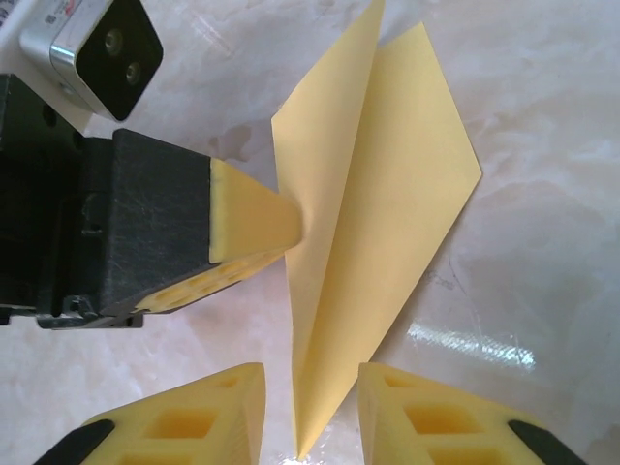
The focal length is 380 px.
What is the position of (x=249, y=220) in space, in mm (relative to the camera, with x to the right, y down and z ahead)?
(-19, -5, 121)

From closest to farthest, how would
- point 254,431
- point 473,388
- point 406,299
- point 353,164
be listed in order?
point 254,431 → point 473,388 → point 406,299 → point 353,164

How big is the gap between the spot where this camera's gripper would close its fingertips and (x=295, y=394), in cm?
8.5

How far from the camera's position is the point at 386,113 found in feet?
0.63

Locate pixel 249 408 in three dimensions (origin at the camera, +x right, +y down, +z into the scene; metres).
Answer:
(-0.012, 0.034, 0.074)

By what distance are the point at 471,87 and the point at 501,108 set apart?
1.8 cm

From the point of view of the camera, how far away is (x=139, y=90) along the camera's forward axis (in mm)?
151

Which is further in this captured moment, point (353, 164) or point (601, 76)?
point (353, 164)

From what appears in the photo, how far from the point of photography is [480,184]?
0.16 metres

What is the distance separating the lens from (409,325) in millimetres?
158

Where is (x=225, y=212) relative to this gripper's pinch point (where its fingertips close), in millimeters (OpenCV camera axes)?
(-26, -42, 19)

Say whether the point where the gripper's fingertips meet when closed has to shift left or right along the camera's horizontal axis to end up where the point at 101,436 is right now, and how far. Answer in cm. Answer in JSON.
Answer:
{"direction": "left", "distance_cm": 3.4}

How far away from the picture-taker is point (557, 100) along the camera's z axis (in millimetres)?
151

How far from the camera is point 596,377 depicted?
0.400 ft

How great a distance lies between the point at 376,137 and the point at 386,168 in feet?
0.06

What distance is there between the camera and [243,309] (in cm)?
20.8

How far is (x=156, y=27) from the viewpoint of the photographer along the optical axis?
0.35m

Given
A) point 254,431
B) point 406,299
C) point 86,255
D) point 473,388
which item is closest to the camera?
point 254,431

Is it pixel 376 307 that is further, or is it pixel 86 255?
pixel 376 307

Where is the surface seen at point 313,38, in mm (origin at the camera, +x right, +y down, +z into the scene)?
(2, -124, 236)

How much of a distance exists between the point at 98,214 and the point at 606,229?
0.17 m

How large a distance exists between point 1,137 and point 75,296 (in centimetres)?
4.7

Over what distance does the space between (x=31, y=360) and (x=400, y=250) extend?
1.061 ft

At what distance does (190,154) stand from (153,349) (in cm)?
16.8

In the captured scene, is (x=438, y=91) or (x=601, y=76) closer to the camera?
(x=601, y=76)

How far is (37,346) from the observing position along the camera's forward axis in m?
0.31

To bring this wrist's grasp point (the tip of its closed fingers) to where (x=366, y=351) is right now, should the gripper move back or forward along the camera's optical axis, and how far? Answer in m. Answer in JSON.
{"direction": "forward", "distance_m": 0.071}
